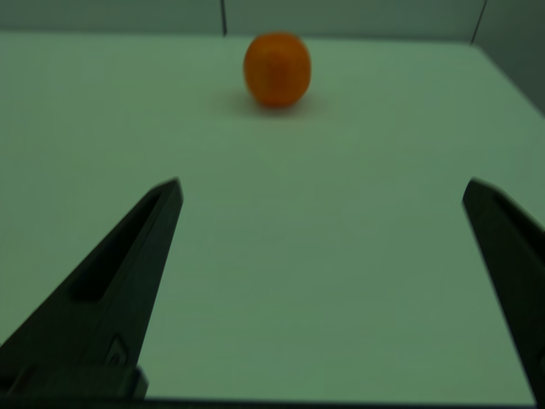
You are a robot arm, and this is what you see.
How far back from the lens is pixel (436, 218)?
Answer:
That's 28.4 cm.
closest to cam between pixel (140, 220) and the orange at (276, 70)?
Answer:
The closer one is pixel (140, 220).
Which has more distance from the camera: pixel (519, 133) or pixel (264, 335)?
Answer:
Pixel (519, 133) is further away.
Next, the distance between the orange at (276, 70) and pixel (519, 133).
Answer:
The distance is about 26.9 cm.
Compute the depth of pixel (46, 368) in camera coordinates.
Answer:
The camera is 6.3 cm from pixel (46, 368).
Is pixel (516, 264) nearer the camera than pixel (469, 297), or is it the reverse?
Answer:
Pixel (516, 264) is in front.
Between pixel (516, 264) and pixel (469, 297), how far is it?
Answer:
Best guess: 15.7 cm.
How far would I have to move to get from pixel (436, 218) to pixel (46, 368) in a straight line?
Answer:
~27.8 cm
